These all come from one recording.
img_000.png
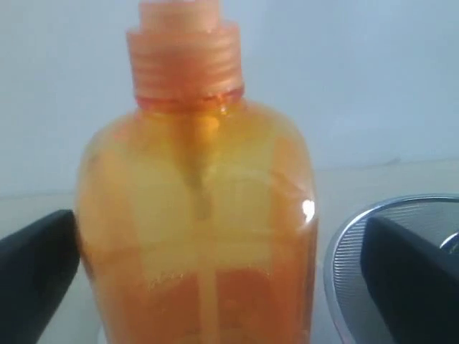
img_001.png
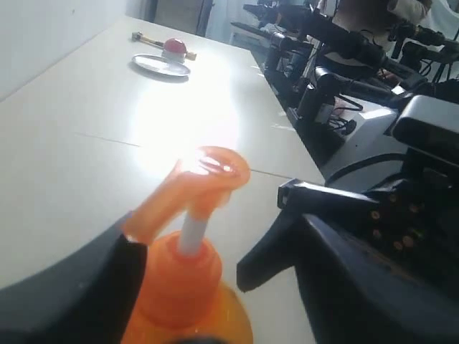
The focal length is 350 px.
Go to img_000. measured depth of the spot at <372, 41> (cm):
42
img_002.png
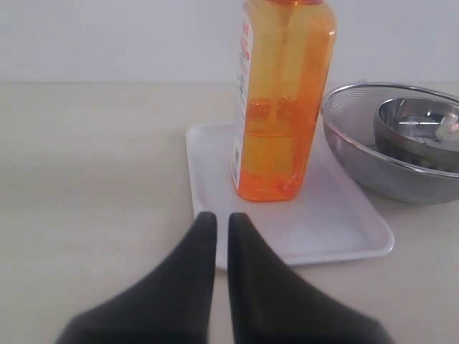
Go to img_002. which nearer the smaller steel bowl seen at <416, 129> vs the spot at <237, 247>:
spot at <237, 247>
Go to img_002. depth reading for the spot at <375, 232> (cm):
36
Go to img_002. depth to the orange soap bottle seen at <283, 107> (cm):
33
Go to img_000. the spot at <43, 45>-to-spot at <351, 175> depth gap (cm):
10
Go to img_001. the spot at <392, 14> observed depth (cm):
149
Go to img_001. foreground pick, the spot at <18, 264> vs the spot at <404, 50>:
spot at <18, 264>
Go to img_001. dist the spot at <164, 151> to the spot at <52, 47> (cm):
43
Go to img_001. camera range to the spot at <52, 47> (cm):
86
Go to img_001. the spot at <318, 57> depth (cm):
118
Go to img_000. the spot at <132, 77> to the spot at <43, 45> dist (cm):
10
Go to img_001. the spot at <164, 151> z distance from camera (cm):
69
